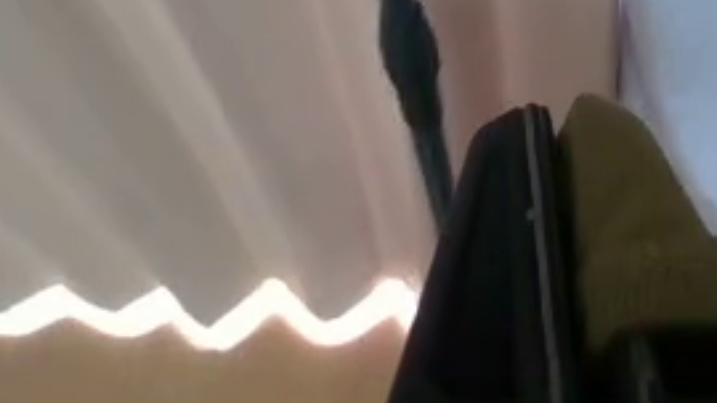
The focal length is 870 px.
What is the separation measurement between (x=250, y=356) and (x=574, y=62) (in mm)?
830

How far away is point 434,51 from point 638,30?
198 millimetres

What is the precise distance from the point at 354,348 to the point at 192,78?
2.097ft

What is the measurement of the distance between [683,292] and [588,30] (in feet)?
2.140

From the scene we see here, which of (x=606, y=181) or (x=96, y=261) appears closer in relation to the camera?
(x=606, y=181)

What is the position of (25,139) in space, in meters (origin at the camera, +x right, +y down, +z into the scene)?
(-0.353, -0.069, 1.001)

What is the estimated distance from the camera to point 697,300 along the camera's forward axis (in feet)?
0.291

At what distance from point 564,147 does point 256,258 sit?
4.051ft

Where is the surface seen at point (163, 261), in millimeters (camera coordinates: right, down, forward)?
(-267, 82, 1281)

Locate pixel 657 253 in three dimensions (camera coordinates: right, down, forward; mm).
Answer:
(34, 6, 96)

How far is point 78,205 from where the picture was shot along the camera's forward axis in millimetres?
1155

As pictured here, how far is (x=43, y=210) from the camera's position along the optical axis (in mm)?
1181

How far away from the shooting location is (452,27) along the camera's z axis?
0.811 meters

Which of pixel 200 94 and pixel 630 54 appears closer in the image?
pixel 630 54

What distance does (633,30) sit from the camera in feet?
2.087

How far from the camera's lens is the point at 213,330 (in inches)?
57.28

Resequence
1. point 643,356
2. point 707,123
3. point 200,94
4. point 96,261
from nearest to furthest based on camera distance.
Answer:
1. point 643,356
2. point 707,123
3. point 200,94
4. point 96,261

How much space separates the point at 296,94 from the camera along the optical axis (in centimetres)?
91.5

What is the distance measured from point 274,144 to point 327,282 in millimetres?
341

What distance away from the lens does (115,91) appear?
3.244ft

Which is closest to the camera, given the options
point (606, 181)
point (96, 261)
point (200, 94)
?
point (606, 181)

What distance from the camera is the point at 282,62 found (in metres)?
0.870

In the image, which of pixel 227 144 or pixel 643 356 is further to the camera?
pixel 227 144
